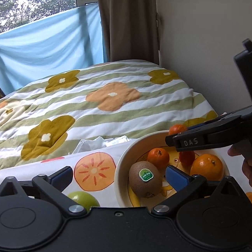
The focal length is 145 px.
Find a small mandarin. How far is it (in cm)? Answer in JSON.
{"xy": [158, 157], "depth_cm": 23.5}
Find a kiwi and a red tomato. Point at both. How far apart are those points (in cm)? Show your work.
Kiwi: pixel (145, 179), depth ~ 19.8 cm
Red tomato: pixel (186, 157), depth ~ 23.7 cm
Difference across the image ~ 8.7 cm
Depth difference = 23.7 - 19.8 = 3.9 cm
Total distance = sqrt(difference across the image**2 + depth difference**2) = sqrt(8.7**2 + 3.9**2) = 9.5 cm
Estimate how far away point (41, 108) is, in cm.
78.1
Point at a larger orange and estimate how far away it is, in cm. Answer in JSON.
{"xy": [207, 166], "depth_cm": 19.1}
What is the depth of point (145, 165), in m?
0.218
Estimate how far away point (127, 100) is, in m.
0.735
